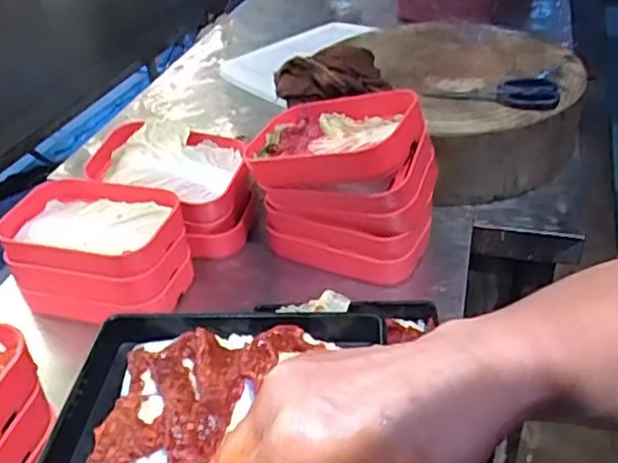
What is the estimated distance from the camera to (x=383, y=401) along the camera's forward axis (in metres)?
0.22

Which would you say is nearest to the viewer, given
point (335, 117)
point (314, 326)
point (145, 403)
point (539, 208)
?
point (145, 403)

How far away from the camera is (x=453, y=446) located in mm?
225

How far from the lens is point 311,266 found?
74.3 cm

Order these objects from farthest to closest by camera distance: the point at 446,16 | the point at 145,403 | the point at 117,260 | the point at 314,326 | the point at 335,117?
1. the point at 446,16
2. the point at 335,117
3. the point at 117,260
4. the point at 314,326
5. the point at 145,403

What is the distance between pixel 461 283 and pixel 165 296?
0.32 metres

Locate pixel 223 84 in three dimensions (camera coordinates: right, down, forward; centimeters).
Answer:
(-14.7, -25.4, 112.2)

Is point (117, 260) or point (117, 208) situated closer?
point (117, 260)

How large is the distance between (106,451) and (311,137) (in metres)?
0.44

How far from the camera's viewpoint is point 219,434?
0.36 meters

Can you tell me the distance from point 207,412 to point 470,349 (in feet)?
0.59

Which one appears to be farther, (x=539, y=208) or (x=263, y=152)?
(x=539, y=208)

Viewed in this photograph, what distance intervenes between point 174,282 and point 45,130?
100.7 centimetres

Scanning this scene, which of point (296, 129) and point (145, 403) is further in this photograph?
point (296, 129)

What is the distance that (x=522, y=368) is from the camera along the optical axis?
0.797 ft

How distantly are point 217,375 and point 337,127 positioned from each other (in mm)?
388

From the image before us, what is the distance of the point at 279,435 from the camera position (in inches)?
8.42

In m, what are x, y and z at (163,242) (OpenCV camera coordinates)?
(-0.153, 0.012, 0.681)

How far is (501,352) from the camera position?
248 mm

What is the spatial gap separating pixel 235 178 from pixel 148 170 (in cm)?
10.8

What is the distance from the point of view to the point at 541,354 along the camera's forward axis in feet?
0.82

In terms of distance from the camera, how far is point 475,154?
808 millimetres

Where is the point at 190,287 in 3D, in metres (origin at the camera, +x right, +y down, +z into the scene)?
(-0.133, 0.064, 0.734)
